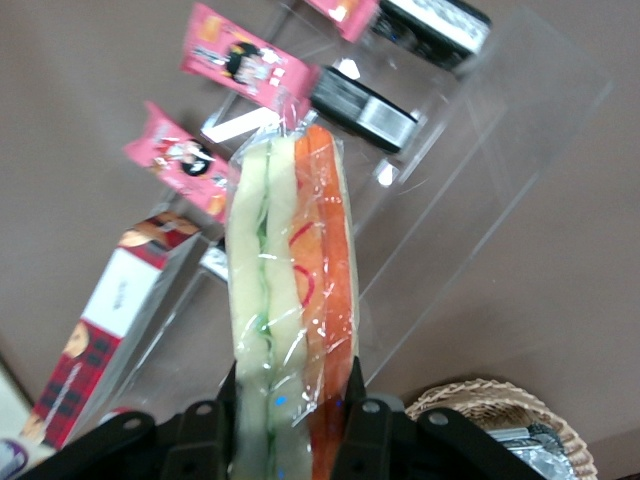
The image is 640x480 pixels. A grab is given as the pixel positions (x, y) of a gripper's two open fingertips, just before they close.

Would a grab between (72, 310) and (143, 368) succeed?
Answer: Yes

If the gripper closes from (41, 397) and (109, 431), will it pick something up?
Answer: No

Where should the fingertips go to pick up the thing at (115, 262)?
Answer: [[78, 311], [150, 348]]

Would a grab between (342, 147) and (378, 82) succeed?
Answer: Yes

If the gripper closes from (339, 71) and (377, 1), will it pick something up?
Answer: No

